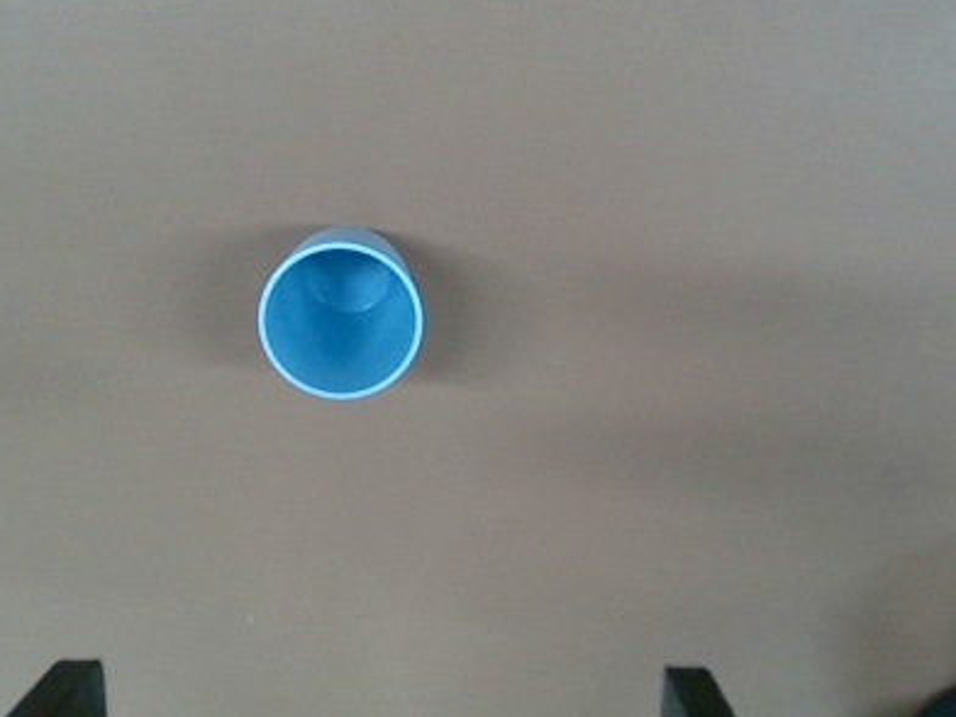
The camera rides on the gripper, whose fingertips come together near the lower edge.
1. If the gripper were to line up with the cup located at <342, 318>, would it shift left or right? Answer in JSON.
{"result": "left"}
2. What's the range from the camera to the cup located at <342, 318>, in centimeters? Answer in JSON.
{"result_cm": 54.6}
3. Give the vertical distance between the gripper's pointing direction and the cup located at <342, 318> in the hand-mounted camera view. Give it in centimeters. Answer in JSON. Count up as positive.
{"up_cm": 3.1}
